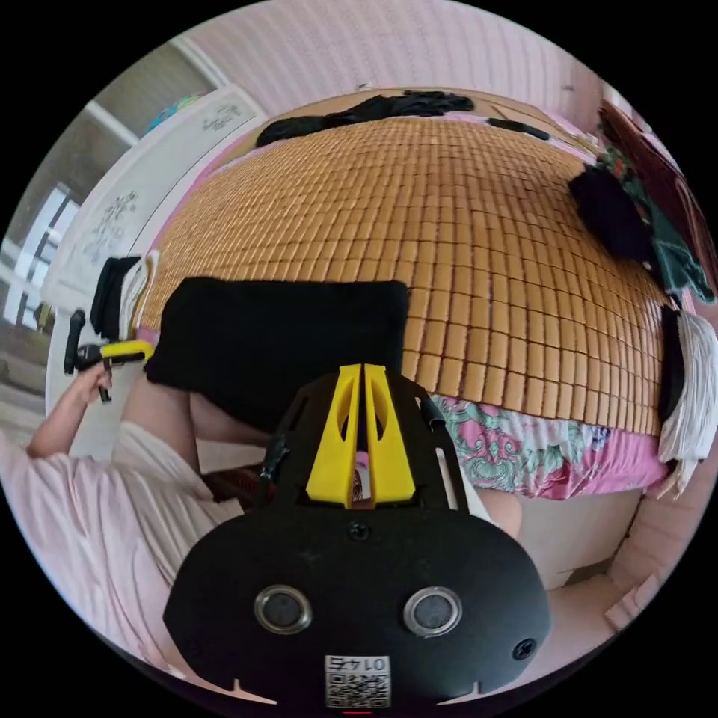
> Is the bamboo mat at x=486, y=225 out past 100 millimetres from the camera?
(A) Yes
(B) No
A
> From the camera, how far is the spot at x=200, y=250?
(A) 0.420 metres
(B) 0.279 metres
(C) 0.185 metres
A
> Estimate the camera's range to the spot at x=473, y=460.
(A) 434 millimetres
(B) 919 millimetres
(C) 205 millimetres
C
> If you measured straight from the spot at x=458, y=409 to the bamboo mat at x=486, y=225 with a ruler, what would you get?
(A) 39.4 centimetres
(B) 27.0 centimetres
B
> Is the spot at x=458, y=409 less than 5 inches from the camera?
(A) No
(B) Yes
A
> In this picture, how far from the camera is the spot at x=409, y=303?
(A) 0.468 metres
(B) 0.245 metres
B
